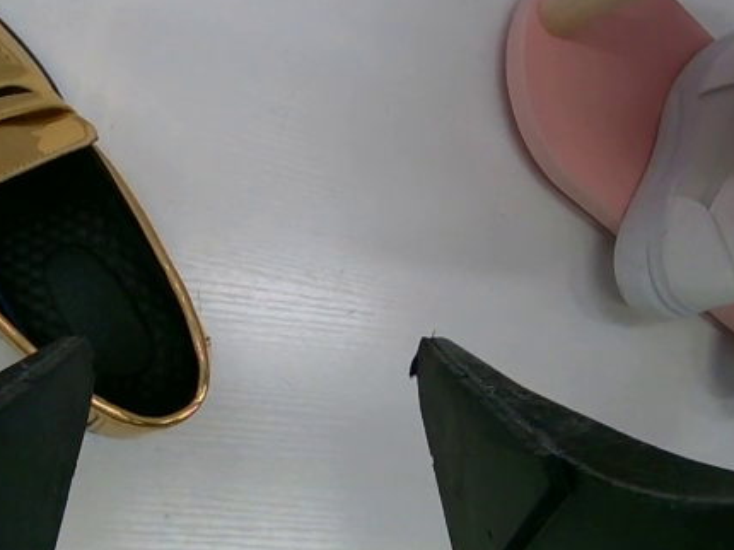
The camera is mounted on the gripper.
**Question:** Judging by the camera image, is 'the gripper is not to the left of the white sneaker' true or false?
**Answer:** false

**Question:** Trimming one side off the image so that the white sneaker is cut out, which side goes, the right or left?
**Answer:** right

